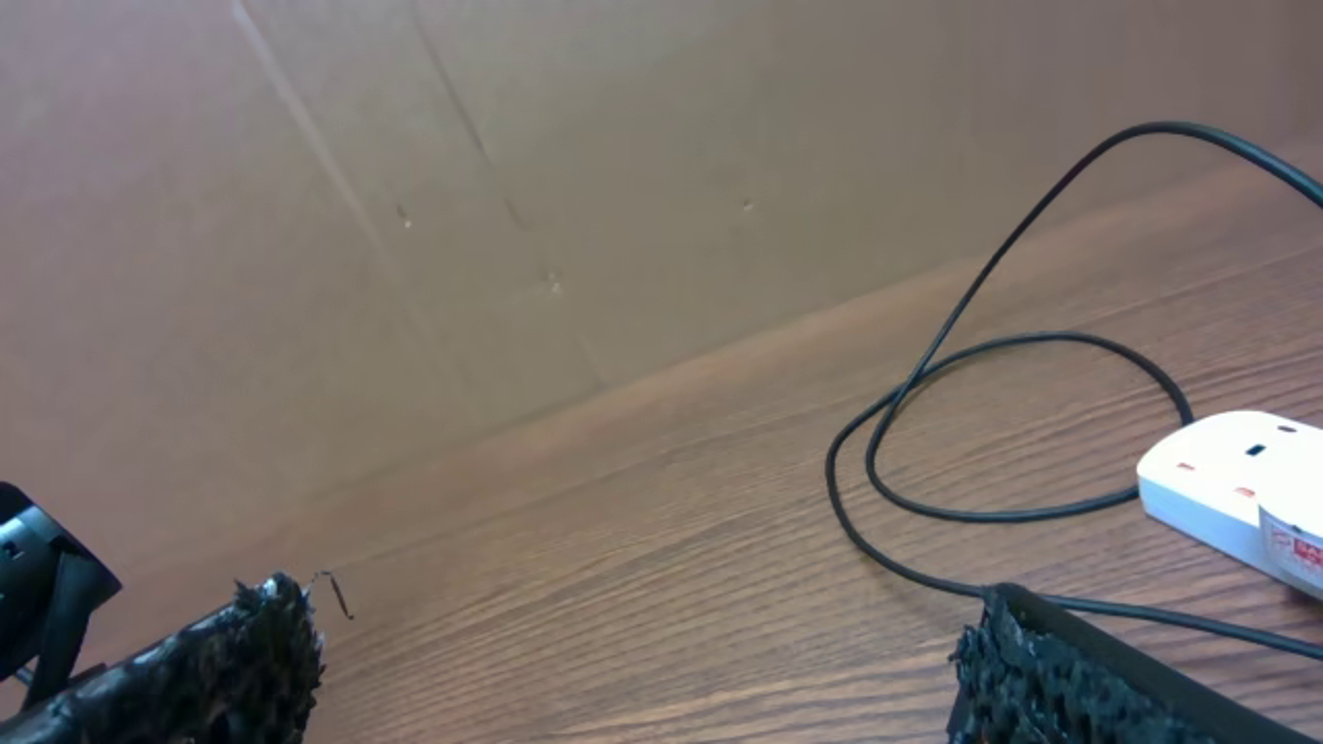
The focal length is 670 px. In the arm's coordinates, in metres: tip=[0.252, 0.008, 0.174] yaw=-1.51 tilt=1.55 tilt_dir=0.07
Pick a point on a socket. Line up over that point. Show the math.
Socket: at (1241, 480)
Spot straight below the gripper: below the image
Offset right in the image: about 0.178 m
Offset up in the image: about 0.147 m
Image right, in the arm's axes = (cos(yaw), sin(yaw)) = (cos(-1.51), sin(-1.51)) = (0.061, -0.998)
Image up, in the arm's axes = (-sin(yaw), cos(yaw)) = (0.998, 0.061)
Move = offset right * image right + offset up * image up = 0.178 * (0.061, -0.998) + 0.147 * (0.998, 0.061) = (0.158, -0.169) m
New position = tip + move = (0.252, 0.008) + (0.158, -0.169) = (0.410, -0.161) m
Distance to move = sqrt(0.158^2 + (-0.169)^2) = 0.231 m
Lined up already (within 0.02 m)? 0.231 >= 0.02, so no
